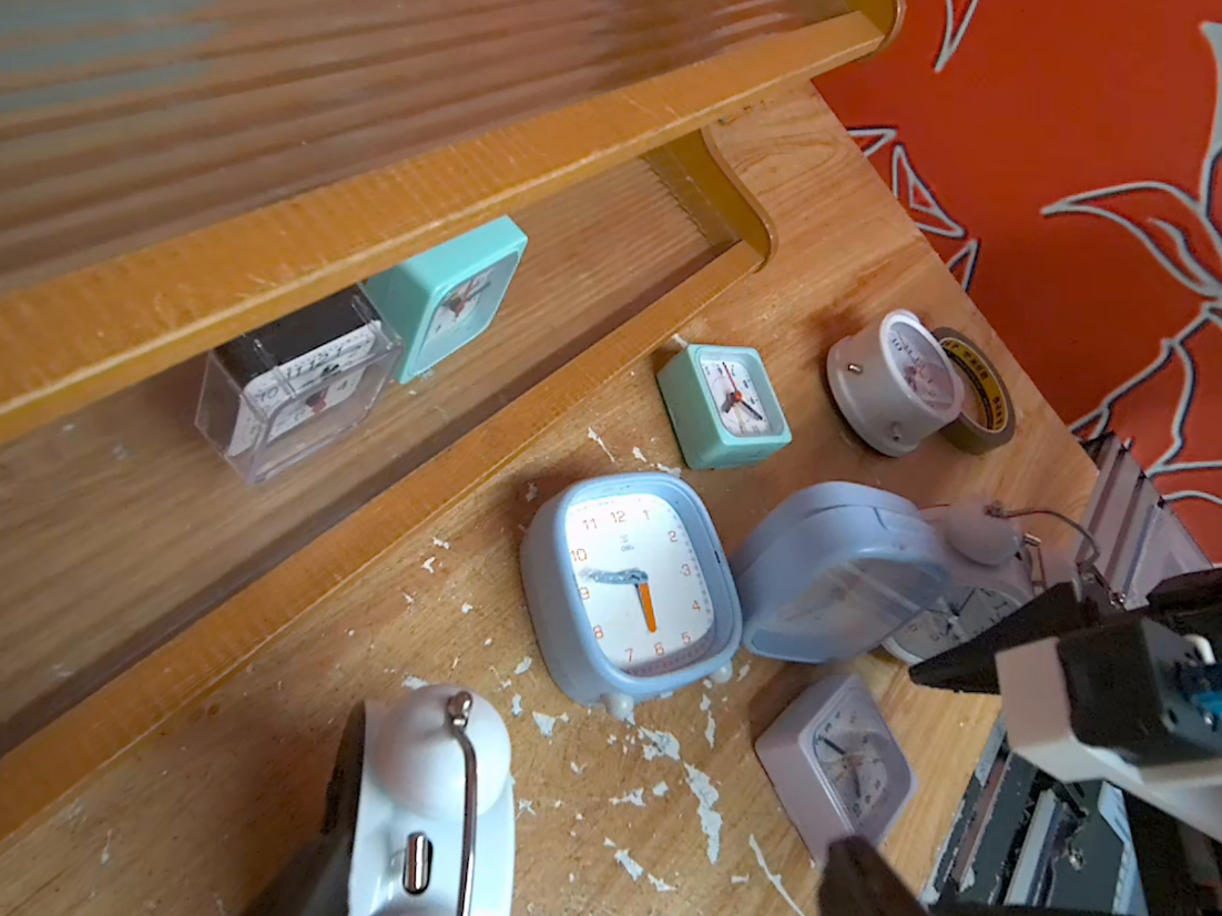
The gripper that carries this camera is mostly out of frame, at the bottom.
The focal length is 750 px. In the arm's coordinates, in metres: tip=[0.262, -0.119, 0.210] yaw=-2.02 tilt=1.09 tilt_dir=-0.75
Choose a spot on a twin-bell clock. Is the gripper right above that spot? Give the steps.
Twin-bell clock: at (434, 887)
Going straight down, the gripper lands at: (283, 905)
Offset right in the picture ≈ 0.019 m
Offset up in the picture ≈ 0.002 m
Picture right, in the arm's axes = (cos(yaw), sin(yaw)) = (cos(-2.02), sin(-2.02)) = (-0.434, -0.901)
Picture up, in the arm's axes = (-sin(yaw), cos(yaw)) = (0.901, -0.434)
Move = offset right · picture right + offset up · picture up = 0.019 · (-0.434, -0.901) + 0.002 · (0.901, -0.434) = (-0.006, -0.018) m
New position = tip + move = (0.262, -0.119) + (-0.006, -0.018) = (0.256, -0.137) m
Distance to move = √((-0.006)² + (-0.018)²) = 0.019 m
Lined up (within 0.02 m)? 0.019 < 0.02, so yes
